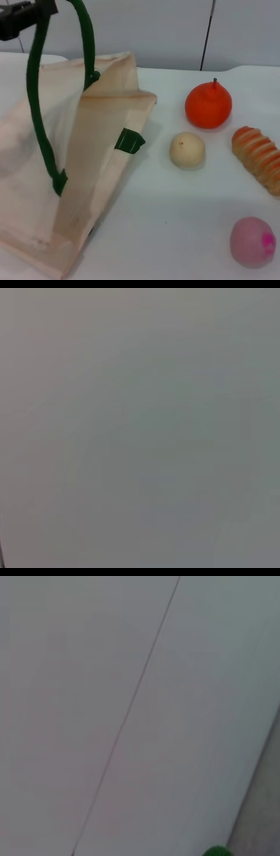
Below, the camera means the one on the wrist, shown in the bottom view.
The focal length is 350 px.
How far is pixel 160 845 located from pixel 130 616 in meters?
0.467

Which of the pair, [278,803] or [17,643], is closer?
[17,643]

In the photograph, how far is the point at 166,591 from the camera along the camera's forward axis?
1.592 ft

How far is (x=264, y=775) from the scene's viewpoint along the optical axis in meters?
1.065

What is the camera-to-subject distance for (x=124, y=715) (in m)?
0.492

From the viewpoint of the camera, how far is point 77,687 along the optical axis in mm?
410

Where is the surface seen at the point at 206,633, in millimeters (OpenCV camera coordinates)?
(111, -140, 612)

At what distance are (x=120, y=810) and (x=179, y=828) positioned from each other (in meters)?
0.258

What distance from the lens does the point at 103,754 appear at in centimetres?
48.0

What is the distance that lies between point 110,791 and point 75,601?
272 mm

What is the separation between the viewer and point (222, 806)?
0.946 metres

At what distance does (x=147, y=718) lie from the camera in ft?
1.770

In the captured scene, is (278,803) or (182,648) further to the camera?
(278,803)

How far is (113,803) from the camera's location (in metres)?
0.531

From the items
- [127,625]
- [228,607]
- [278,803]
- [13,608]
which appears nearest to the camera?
[13,608]

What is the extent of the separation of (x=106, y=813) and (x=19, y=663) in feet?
0.893

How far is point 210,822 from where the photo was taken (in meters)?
0.902

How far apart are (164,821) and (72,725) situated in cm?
36.1

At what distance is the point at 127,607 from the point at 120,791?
269 millimetres

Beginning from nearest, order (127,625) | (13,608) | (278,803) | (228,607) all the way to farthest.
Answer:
(13,608), (127,625), (228,607), (278,803)

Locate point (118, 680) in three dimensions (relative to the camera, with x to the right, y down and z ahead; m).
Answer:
(-0.028, -0.046, 0.464)

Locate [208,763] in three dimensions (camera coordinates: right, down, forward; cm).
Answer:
(14.7, 10.4, 78.7)

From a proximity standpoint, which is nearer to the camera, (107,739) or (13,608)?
(13,608)
